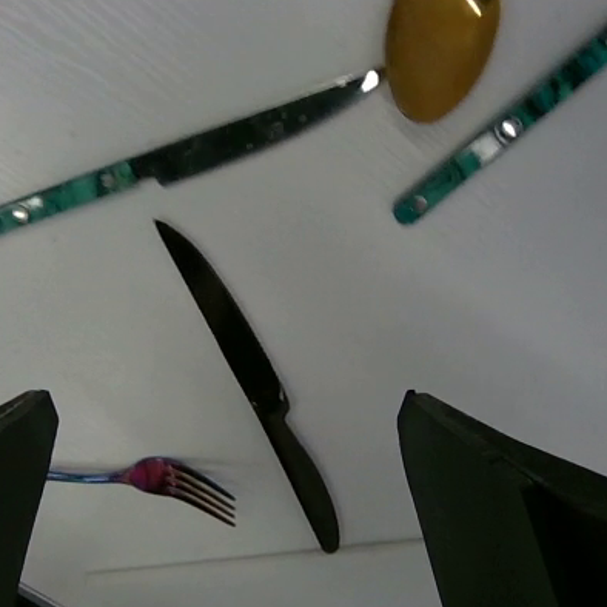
Is the Euclidean distance from the gripper fingertips to the black knife at (250, 384) at most 90 mm?
No.

Gripper stays still; the teal fork handle at (529, 107) moves. Left or right in the image to align?
left

Does the black knife at (250, 384) need to move down or up in the image so that it reaches the pink fork at (174, 484)?
down

With the black knife at (250, 384) as reference, answer right or left: where is the teal-handled knife at (136, 170) in the image?
left

with the teal fork handle at (529, 107) as reference, is the black knife at (250, 384) up or down in the image
down

In the image, is the pink fork at (174, 484) up or down from the teal-handled knife at (136, 170)?
down

To get to the pink fork at (174, 484), must the teal fork handle at (529, 107) move right or left in the picture?
left

